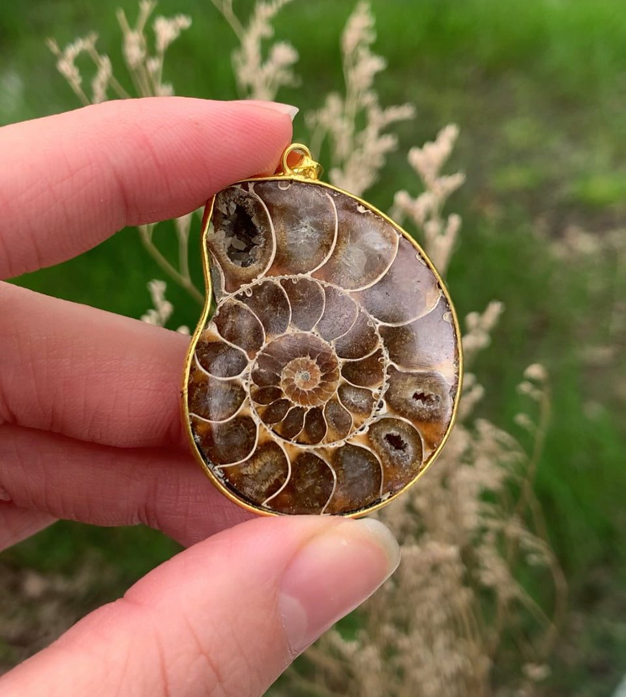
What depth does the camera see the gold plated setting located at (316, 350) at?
10.3 cm.

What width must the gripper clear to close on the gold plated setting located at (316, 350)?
3.0 cm.

